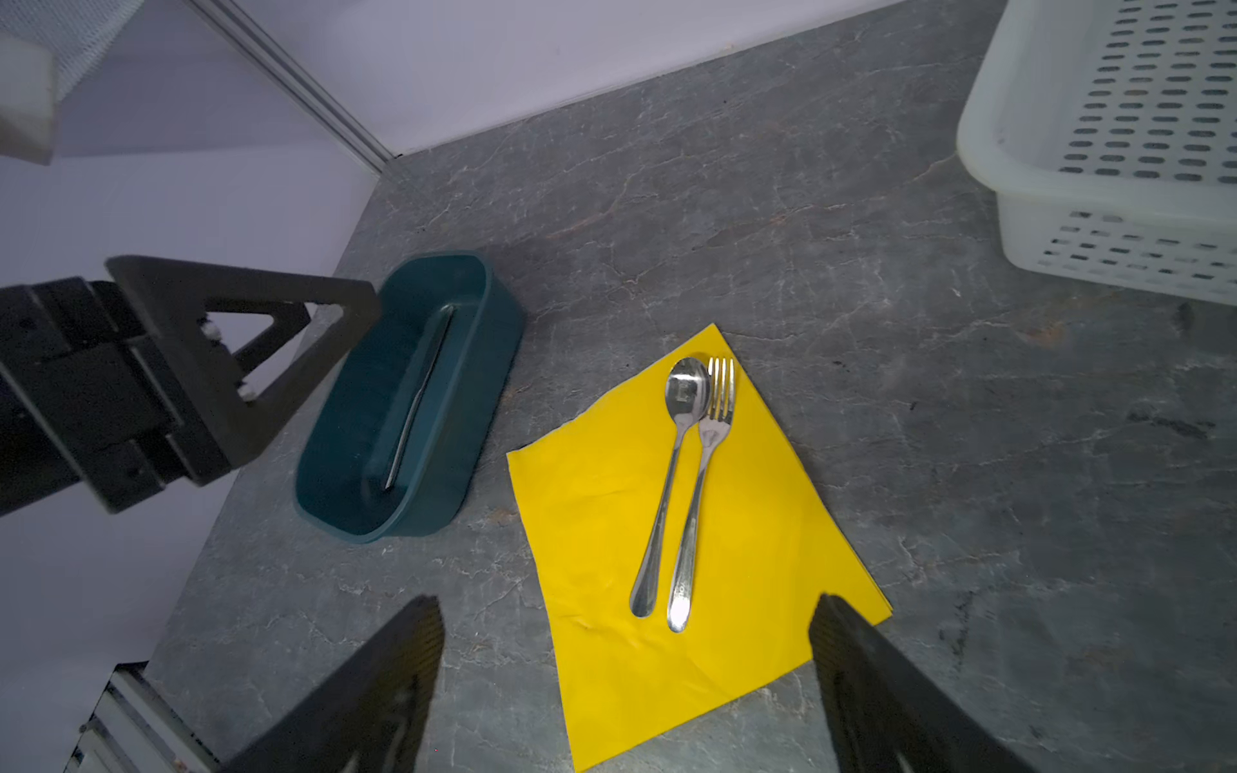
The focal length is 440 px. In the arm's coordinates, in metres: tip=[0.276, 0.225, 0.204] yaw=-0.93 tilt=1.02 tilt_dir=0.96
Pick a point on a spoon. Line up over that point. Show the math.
Spoon: pixel (674, 468)
Spot straight below the gripper: (768, 613)
Gap right in the picture ≈ -0.051 m
Gap up in the picture ≈ 0.084 m
Picture right, in the arm's axes = (cos(yaw), sin(yaw)) = (cos(-0.93), sin(-0.93)) = (0.598, -0.802)
Picture up, in the arm's axes = (-sin(yaw), cos(yaw)) = (0.802, 0.598)
Move = gap right × picture right + gap up × picture up = -0.051 × (0.598, -0.802) + 0.084 × (0.802, 0.598) = (0.037, 0.091) m
Goal = tip + move = (0.276, 0.225) + (0.037, 0.091) = (0.313, 0.316) m
Distance to move = √(0.037² + 0.091²) = 0.098 m
Already lined up (within 0.02 m)? 0.098 ≥ 0.02, so no
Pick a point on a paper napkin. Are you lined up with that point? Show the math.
Paper napkin: pixel (604, 536)
Spot straight below the gripper: (768, 613)
Gap right in the picture ≈ -0.106 m
Gap up in the picture ≈ 0.045 m
Picture right, in the arm's axes = (cos(yaw), sin(yaw)) = (cos(-0.93), sin(-0.93)) = (0.598, -0.802)
Picture up, in the arm's axes = (-sin(yaw), cos(yaw)) = (0.802, 0.598)
Move = gap right × picture right + gap up × picture up = -0.106 × (0.598, -0.802) + 0.045 × (0.802, 0.598) = (-0.027, 0.112) m
Goal = tip + move = (0.276, 0.225) + (-0.027, 0.112) = (0.249, 0.337) m
Distance to move = √((-0.027)² + 0.112²) = 0.115 m
Lined up (within 0.02 m)? 0.115 ≥ 0.02, so no
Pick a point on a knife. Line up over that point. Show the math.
Knife: pixel (417, 400)
Spot straight below the gripper: (768, 613)
Gap right in the picture ≈ -0.326 m
Gap up in the picture ≈ 0.183 m
Picture right, in the arm's axes = (cos(yaw), sin(yaw)) = (cos(-0.93), sin(-0.93)) = (0.598, -0.802)
Picture up, in the arm's axes = (-sin(yaw), cos(yaw)) = (0.802, 0.598)
Move = gap right × picture right + gap up × picture up = -0.326 × (0.598, -0.802) + 0.183 × (0.802, 0.598) = (-0.048, 0.371) m
Goal = tip + move = (0.276, 0.225) + (-0.048, 0.371) = (0.228, 0.596) m
Distance to move = √((-0.048)² + 0.371²) = 0.374 m
Already lined up (within 0.02 m)? 0.374 ≥ 0.02, so no
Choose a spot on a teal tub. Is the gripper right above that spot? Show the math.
Teal tub: pixel (481, 375)
Spot straight below the gripper: (768, 613)
Gap right in the picture ≈ -0.206 m
Gap up in the picture ≈ 0.170 m
Picture right, in the arm's axes = (cos(yaw), sin(yaw)) = (cos(-0.93), sin(-0.93)) = (0.598, -0.802)
Picture up, in the arm's axes = (-sin(yaw), cos(yaw)) = (0.802, 0.598)
Move = gap right × picture right + gap up × picture up = -0.206 × (0.598, -0.802) + 0.170 × (0.802, 0.598) = (0.013, 0.267) m
Goal = tip + move = (0.276, 0.225) + (0.013, 0.267) = (0.289, 0.492) m
Distance to move = √(0.013² + 0.267²) = 0.267 m
Lined up (within 0.02 m)? 0.267 ≥ 0.02, so no
